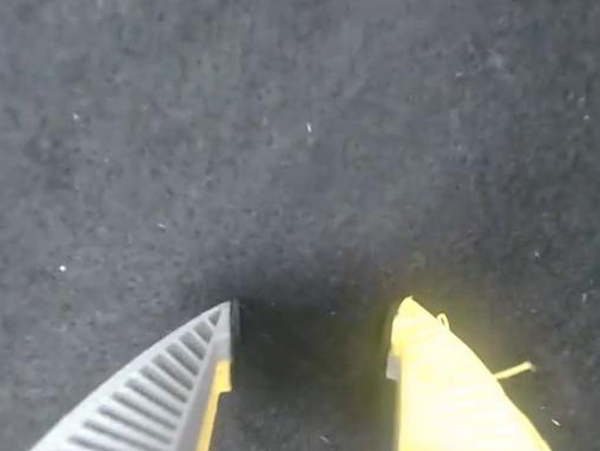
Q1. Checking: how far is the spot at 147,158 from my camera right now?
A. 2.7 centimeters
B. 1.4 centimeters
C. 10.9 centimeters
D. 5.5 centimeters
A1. C

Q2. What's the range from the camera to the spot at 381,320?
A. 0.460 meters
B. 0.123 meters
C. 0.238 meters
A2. B

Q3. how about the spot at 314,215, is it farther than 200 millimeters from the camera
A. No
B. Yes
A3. A

